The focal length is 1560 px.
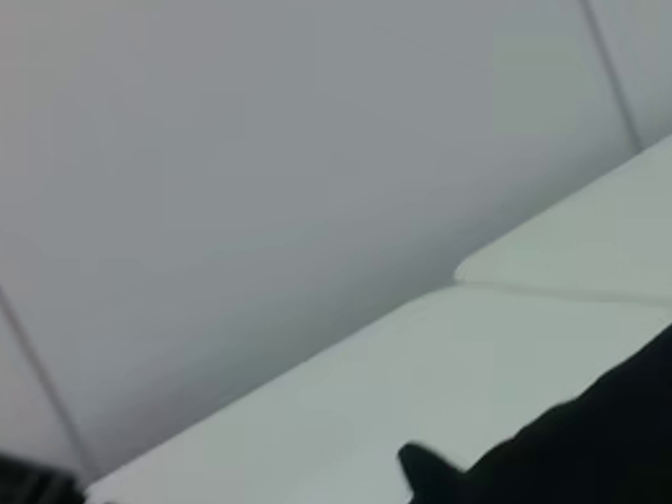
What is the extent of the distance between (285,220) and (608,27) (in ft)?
0.81

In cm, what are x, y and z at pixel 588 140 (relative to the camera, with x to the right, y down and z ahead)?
(15.9, -7.1, 98.4)

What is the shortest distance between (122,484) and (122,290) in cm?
13.2

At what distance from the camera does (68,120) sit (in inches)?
33.85

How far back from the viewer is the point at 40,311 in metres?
0.86

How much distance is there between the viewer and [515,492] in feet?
1.79

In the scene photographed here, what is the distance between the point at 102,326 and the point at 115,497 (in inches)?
5.15

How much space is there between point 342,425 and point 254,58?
25.3cm

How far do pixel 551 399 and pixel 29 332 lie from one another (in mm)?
324

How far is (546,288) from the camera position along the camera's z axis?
79.9 centimetres

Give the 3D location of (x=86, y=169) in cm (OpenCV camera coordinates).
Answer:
(-13.3, -4.4, 86.5)

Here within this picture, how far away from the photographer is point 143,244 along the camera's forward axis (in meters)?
0.88

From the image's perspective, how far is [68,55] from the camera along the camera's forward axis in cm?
85.8

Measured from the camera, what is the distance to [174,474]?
0.77 metres

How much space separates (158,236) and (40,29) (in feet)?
0.41

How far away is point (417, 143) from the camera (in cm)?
93.8

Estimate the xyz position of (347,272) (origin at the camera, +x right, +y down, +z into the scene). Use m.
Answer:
(0.007, 0.012, 0.927)

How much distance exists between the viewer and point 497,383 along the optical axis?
0.70 meters
